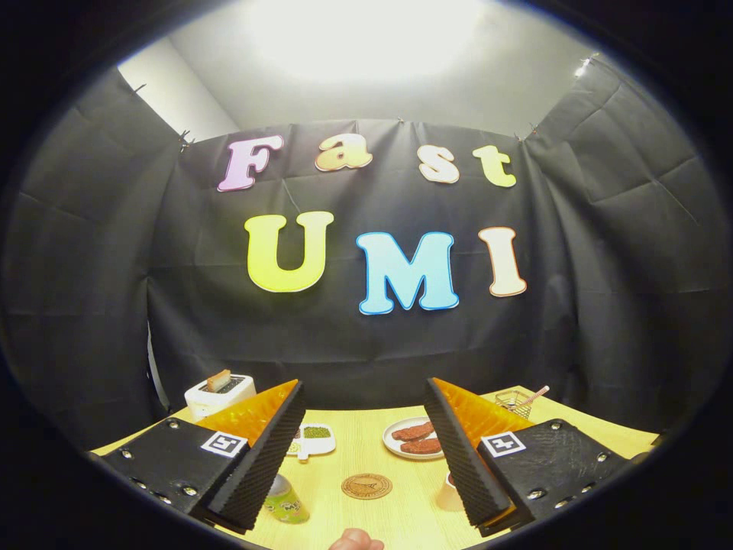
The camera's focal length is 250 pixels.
what depth is the point at x=275, y=337 at
Use centimeters. Reply in plain English.
=> I'd estimate 75.4 cm.
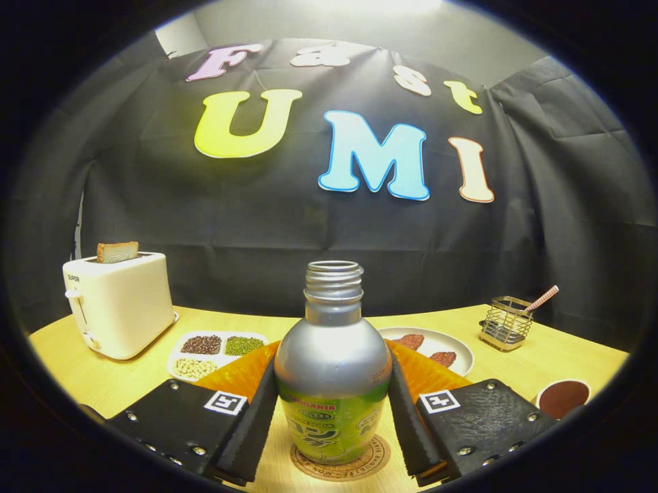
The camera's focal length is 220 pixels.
what depth is the silver bottle at x=332, y=370 at
Use centimeters. Reply in plain English.
=> I'd estimate 8.8 cm.
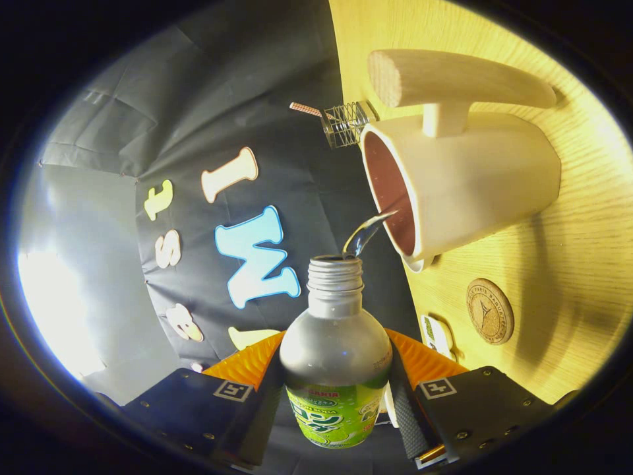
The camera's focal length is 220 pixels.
what depth is the coaster at x=489, y=311 at
Use centimeters. Reply in plain English.
=> I'd estimate 17.4 cm.
